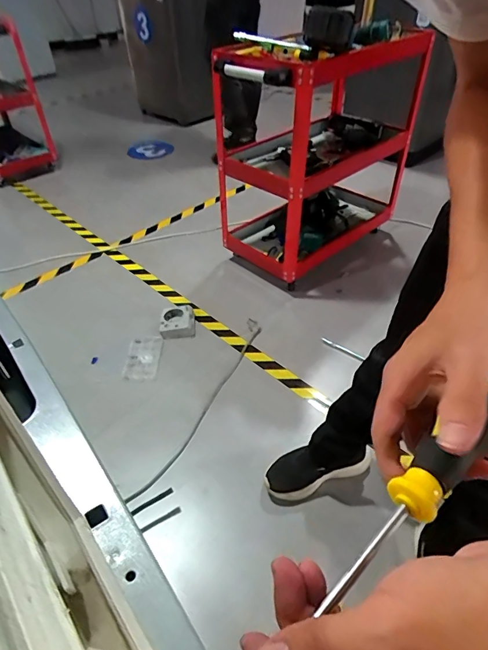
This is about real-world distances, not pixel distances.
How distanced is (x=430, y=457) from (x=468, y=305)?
9.2 centimetres

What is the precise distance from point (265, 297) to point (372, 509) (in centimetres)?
77.5

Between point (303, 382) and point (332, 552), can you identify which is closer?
point (332, 552)

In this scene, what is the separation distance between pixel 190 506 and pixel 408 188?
157.5 cm

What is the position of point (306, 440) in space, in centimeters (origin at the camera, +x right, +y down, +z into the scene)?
(15.8, 29.3, 105.0)

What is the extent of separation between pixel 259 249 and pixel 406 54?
0.754 meters

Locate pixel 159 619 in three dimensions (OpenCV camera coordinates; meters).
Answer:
(-0.039, 0.137, 0.193)

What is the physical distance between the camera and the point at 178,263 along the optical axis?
5.406ft

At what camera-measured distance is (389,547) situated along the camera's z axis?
890 millimetres

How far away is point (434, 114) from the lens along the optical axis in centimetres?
219.7

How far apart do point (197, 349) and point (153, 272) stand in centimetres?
45.5

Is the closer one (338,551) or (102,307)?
(338,551)

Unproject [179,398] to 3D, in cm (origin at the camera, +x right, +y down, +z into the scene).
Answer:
(-19.5, 22.3, 125.1)

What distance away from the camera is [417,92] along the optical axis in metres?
1.369

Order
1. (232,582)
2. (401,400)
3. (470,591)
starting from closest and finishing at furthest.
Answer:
1. (470,591)
2. (401,400)
3. (232,582)

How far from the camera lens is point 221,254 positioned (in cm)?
168.1

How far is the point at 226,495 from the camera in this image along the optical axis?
3.186ft

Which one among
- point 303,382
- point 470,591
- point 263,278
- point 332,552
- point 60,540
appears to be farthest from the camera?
point 263,278

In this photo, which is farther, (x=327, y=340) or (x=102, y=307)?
(x=102, y=307)

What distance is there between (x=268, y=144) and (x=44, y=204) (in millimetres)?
1250

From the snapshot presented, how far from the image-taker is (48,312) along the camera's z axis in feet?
4.513

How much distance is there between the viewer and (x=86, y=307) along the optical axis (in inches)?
56.76

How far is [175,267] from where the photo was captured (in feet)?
5.355
